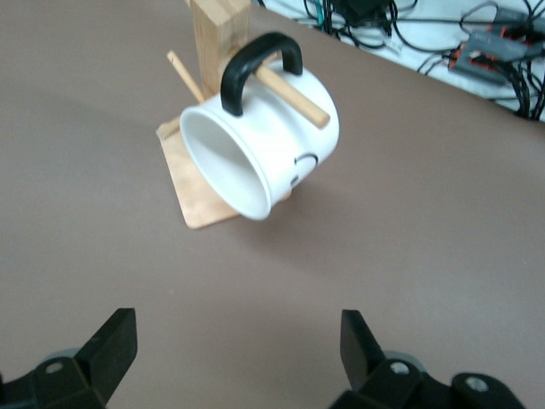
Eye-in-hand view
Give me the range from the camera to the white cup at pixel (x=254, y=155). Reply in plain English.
From the look of it, the white cup is 8.5 inches from the camera.
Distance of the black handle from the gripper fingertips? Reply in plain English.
From the end effector fingertips to the black handle it is 6.1 inches.
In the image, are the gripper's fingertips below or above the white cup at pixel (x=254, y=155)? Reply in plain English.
In the image, the gripper's fingertips are below the white cup at pixel (x=254, y=155).
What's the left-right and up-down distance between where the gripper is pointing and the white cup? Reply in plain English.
Relative to where the gripper currently aims, the white cup lies 0.3 inches right and 3.3 inches up.
